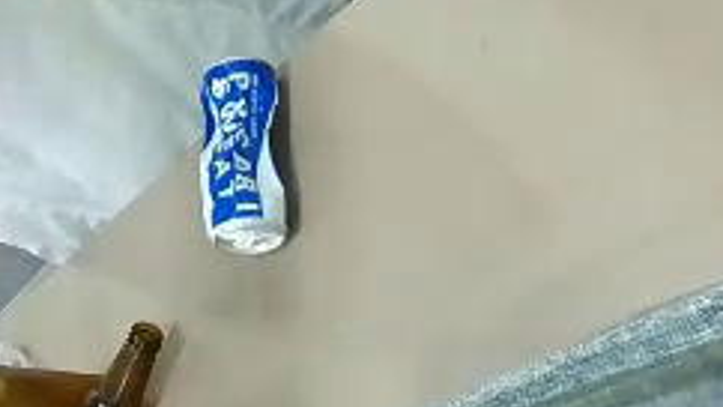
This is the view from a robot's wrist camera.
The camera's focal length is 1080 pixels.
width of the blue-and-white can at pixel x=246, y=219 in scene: 1.9in
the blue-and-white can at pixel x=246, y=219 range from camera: 26.7in
